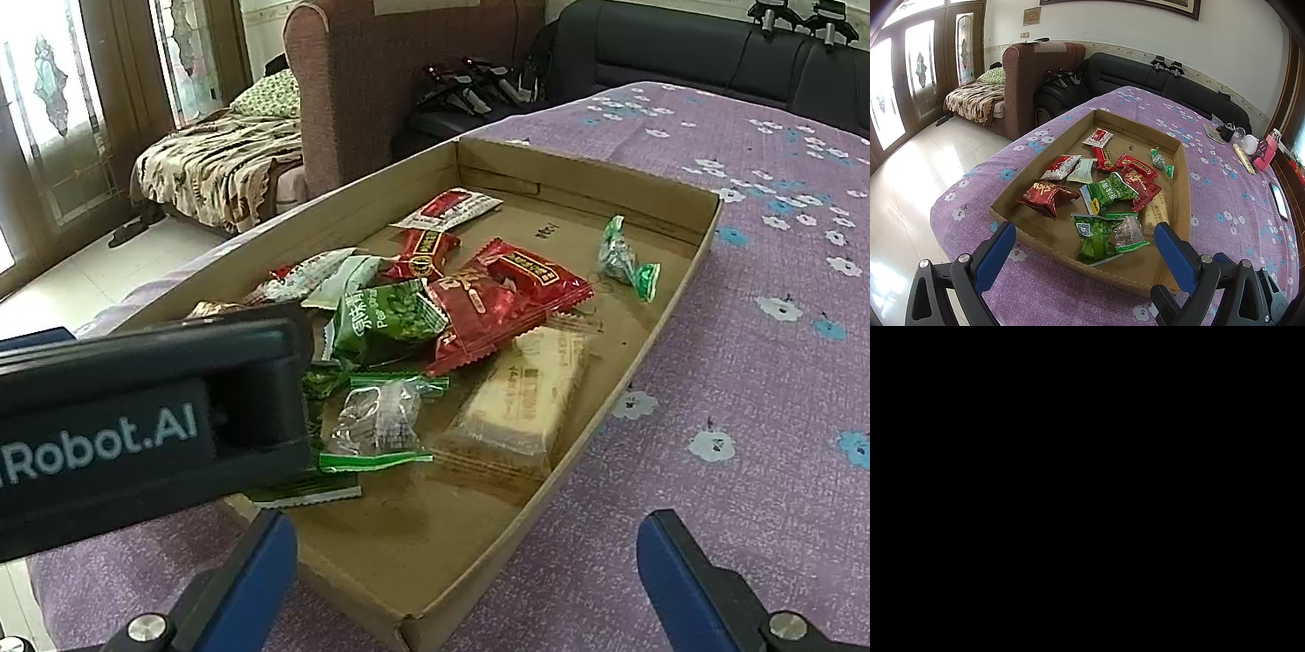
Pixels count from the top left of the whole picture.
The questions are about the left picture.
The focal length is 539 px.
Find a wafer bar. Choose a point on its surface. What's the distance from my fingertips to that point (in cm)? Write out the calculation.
Where the fingertips would meet: at (473, 521), depth ≈ 12.9 cm
Wafer bar: at (522, 401), depth ≈ 20.2 cm
Ahead = object depth − fingertip depth = 20.2 − 12.9 = 7.3 cm
Right of the fingertips ≈ 1.9 cm
Down from the fingertips ≈ -2.6 cm
Straight-line distance = √(ahead² + right² + down²) = √(7.3² + 1.9² + (-2.6)²) = 8.0 cm
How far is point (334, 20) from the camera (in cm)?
108.1
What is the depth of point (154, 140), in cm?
247.8
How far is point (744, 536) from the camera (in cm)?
16.5
